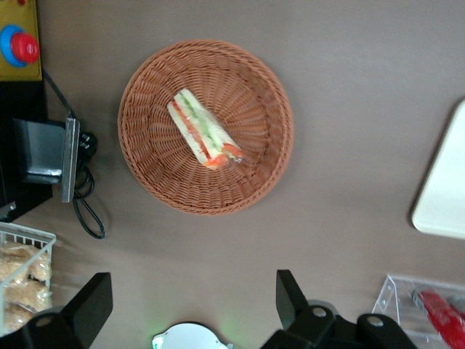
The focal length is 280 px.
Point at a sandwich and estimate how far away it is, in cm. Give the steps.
Pixel: (204, 130)
Edges: (187, 144), (217, 120)
Apparent size = sqrt((217 - 187)^2 + (144 - 120)^2) = 38 px
True size: about 5.9 cm
Distance = focal length * true size / apparent size = 280 * 5.9 / 38 = 43.5 cm
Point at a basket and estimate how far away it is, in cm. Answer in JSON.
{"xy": [156, 182], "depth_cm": 51.7}
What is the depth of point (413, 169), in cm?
52.5
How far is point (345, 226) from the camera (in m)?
0.573
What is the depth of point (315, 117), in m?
0.503
